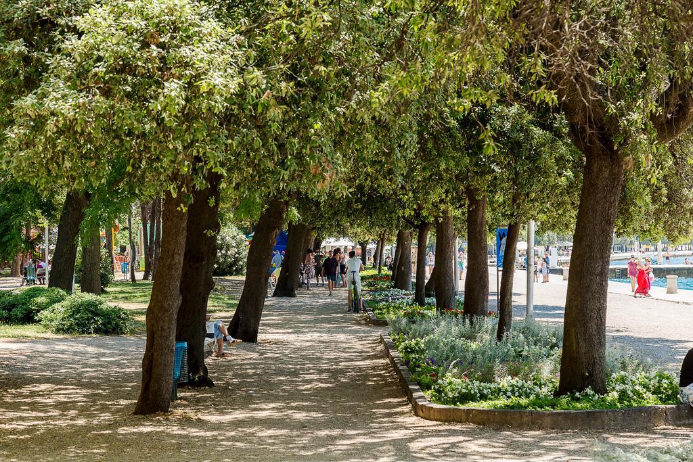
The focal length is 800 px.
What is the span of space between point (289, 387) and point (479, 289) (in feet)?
20.6

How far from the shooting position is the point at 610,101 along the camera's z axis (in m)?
8.92

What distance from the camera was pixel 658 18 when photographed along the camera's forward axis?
9.41 meters

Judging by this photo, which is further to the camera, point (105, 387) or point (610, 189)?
point (105, 387)

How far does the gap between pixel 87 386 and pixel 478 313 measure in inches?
337

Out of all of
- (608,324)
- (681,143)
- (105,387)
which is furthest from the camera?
(608,324)

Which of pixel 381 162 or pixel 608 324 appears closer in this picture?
pixel 381 162

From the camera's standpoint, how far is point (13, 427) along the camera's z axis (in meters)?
8.47

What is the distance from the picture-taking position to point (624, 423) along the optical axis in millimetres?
8422

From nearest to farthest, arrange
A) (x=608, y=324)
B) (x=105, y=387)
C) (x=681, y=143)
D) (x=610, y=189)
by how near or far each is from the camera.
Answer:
1. (x=610, y=189)
2. (x=105, y=387)
3. (x=681, y=143)
4. (x=608, y=324)

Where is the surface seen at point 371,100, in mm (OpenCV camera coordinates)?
(260, -1338, 8164)

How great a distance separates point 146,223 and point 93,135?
133 feet

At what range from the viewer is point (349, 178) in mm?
13109

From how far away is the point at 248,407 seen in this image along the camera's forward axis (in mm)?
10031

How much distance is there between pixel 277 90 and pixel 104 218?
7413mm

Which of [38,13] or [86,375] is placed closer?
[38,13]

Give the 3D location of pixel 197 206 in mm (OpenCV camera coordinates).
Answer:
(-2144, -352, 11508)

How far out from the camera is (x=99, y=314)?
1809cm

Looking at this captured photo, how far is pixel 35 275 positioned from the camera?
39188mm

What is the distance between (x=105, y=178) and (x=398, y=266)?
2722 centimetres

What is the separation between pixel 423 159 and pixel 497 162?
1214 mm

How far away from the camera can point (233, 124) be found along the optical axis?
7.78 meters

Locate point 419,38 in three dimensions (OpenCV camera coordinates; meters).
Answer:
(0.76, -2.00, 8.31)
